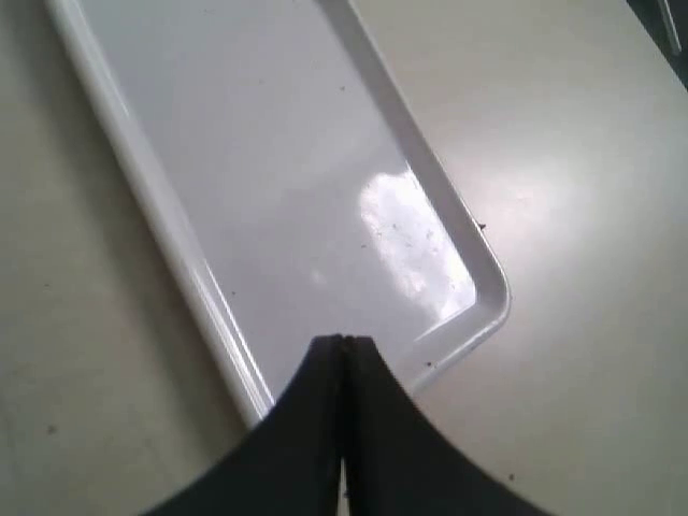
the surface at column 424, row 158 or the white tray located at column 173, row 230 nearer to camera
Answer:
The white tray located at column 173, row 230.
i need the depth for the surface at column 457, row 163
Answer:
Around 37.1 centimeters.
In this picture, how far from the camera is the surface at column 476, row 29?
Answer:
Around 47.2 centimeters.
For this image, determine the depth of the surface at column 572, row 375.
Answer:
Around 34.5 centimeters.
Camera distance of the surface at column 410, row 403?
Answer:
Around 8.8 centimeters.
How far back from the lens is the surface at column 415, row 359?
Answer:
Around 27.5 centimeters.
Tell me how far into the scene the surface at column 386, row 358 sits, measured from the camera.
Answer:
Around 26.5 centimeters.
